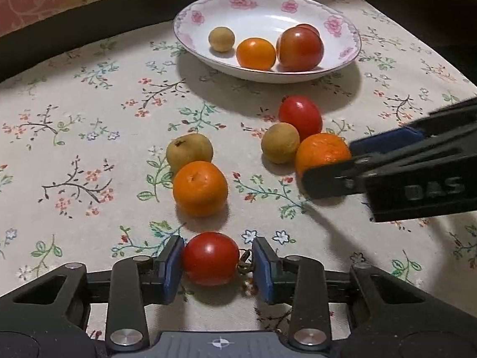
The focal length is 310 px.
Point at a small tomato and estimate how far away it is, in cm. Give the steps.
Position in the image: (210, 258)
Endpoints: (210, 232), (210, 286)
Apparent size = 286 − 232 = 54 px
Actual size ≈ 2.4 cm
Distance from the camera = focal length × actual size ÷ apparent size = 310 × 2.4 ÷ 54 = 13.8 cm
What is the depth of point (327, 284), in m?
0.091
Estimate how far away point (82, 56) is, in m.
0.291
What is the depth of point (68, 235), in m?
0.167
